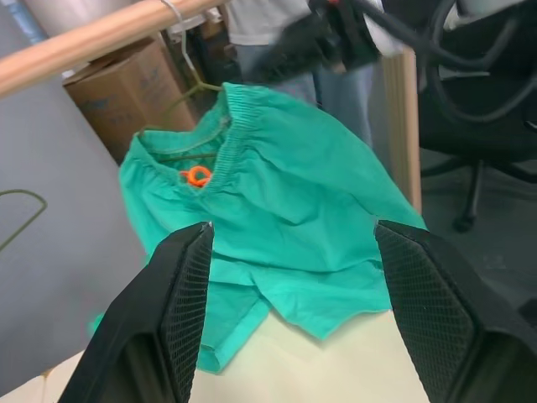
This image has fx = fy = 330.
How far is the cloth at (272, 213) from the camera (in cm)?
33.3
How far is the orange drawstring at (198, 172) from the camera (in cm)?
37.5
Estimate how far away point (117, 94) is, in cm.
80.5
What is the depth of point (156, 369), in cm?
6.2
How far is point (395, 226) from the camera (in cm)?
9.6
